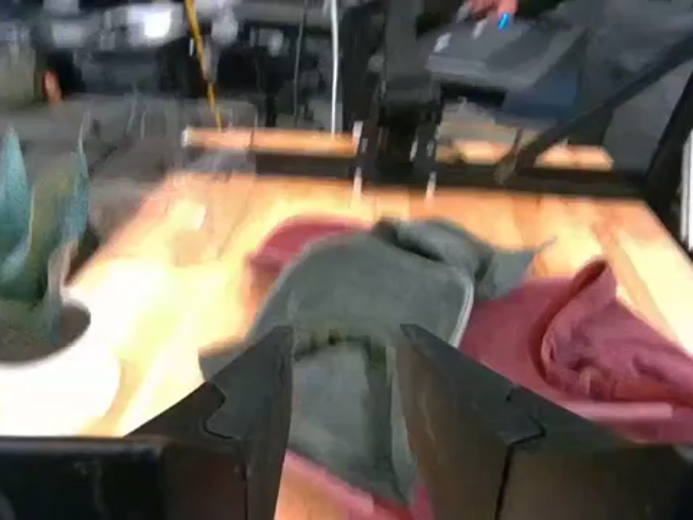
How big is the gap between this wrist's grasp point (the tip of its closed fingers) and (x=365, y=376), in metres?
0.257

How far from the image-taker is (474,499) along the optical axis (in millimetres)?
74

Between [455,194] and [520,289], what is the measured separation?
272mm

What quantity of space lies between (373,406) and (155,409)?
18.9 centimetres

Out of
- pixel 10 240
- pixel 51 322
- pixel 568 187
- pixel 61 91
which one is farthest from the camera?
pixel 61 91

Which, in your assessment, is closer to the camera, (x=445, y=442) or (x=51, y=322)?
(x=445, y=442)

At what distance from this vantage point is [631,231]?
2.071ft

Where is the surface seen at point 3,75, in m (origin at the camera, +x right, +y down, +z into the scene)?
(-2.477, -1.334, 3.151)

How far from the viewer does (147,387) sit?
0.402 meters

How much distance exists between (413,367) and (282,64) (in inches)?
112.05

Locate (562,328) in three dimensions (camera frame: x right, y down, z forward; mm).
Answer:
(193, 62, 437)

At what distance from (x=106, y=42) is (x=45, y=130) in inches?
63.55

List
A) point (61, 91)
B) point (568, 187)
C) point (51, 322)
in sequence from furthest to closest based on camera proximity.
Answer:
point (61, 91), point (568, 187), point (51, 322)

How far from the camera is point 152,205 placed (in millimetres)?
637

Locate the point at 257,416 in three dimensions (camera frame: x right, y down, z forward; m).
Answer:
(-0.012, 0.022, 0.064)

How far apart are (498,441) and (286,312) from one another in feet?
1.124

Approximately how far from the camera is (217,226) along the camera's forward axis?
613 millimetres

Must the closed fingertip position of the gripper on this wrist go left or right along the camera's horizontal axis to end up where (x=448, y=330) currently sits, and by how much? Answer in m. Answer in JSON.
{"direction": "right", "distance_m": 0.075}

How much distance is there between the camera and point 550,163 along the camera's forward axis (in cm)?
74.9

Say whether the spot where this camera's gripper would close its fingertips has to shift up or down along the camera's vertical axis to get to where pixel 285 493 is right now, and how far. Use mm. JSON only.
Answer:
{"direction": "down", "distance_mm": 150}

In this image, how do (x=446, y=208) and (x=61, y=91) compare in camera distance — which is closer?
(x=446, y=208)

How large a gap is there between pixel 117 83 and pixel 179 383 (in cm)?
347.4

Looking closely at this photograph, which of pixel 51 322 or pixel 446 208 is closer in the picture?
pixel 51 322

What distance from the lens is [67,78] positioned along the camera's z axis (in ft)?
10.889

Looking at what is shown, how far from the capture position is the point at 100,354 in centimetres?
36.6

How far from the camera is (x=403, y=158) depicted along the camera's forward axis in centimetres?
68.9

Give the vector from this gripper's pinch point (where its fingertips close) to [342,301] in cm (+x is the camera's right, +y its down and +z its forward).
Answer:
(-0.5, 1.6, 30.5)
